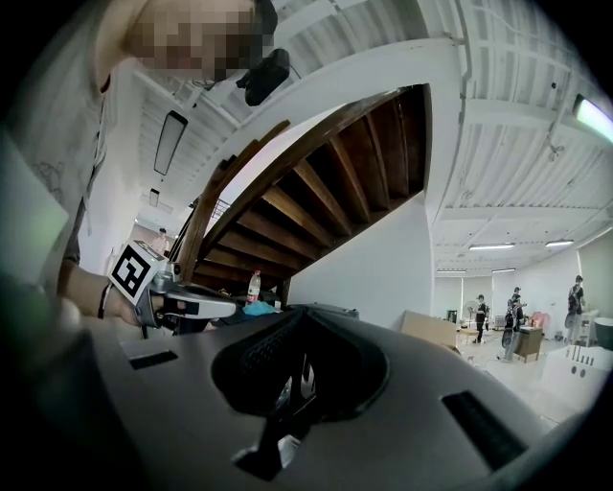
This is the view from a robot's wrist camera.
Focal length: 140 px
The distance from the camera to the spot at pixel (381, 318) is 1.37m.
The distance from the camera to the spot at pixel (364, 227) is 1.70m.
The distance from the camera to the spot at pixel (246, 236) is 1.34m.
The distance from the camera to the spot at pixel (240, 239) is 1.28m.
